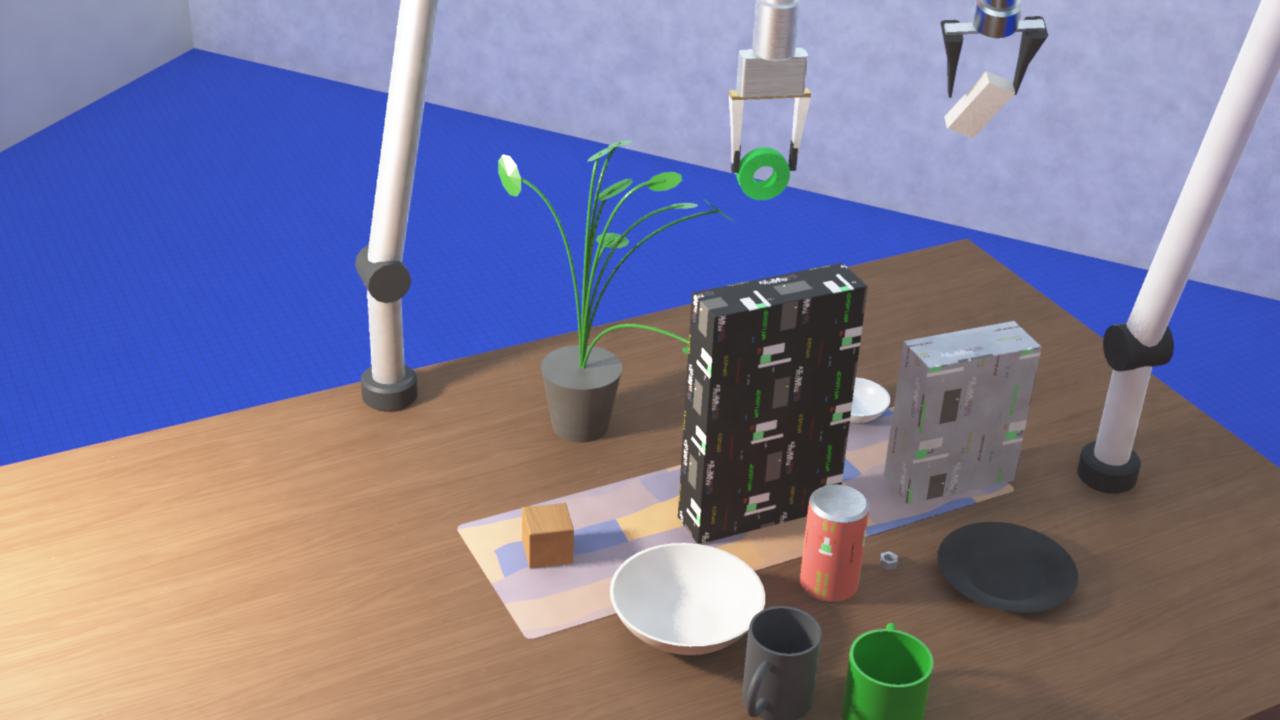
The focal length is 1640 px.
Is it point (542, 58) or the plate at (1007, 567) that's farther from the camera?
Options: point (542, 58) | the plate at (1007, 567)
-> point (542, 58)
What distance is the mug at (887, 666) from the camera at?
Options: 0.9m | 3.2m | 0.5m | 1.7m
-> 1.7m
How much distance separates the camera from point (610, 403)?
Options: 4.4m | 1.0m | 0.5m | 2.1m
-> 2.1m
